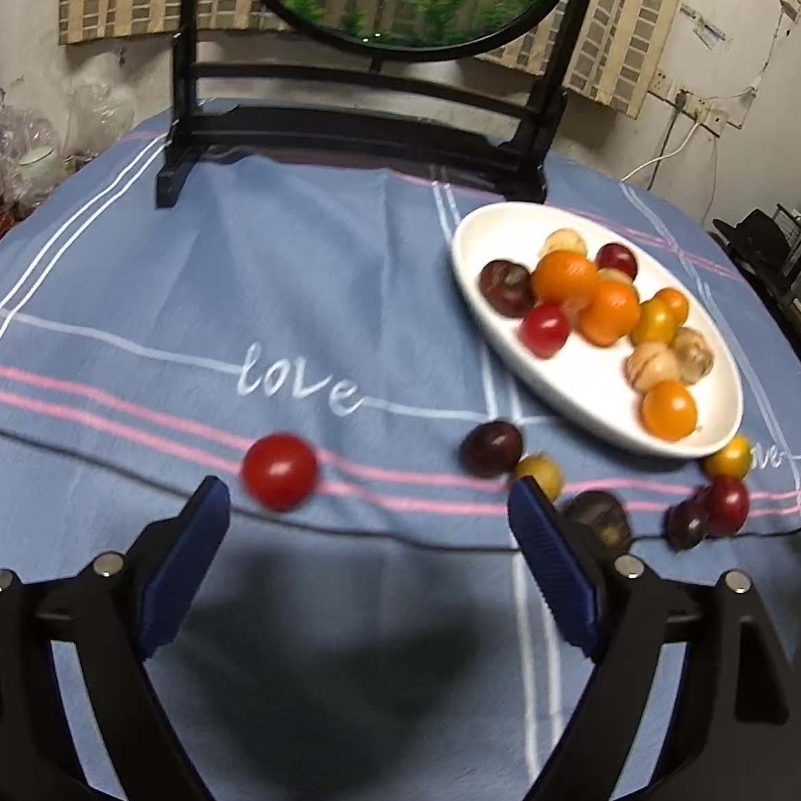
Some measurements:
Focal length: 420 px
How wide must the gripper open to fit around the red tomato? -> Maybe 3.0 cm.
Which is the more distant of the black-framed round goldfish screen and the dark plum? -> The black-framed round goldfish screen, by depth.
